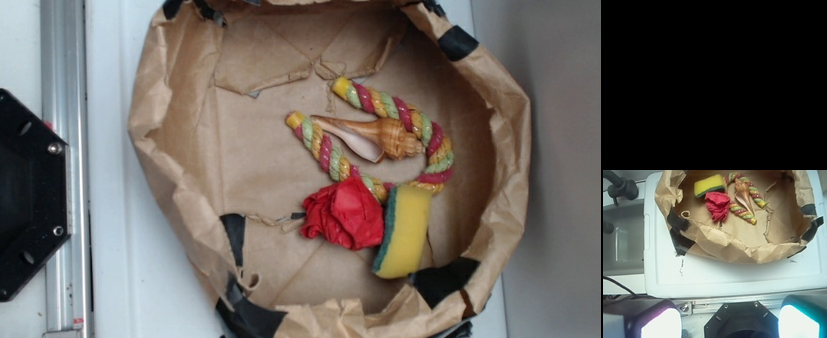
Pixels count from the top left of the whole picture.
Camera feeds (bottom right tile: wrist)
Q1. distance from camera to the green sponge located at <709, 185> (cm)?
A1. About 26.0 centimetres

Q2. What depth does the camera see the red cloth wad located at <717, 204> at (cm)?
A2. About 25.0 centimetres

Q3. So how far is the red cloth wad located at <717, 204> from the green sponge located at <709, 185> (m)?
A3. About 0.047 metres

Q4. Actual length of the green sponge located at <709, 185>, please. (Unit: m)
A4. About 0.065 metres

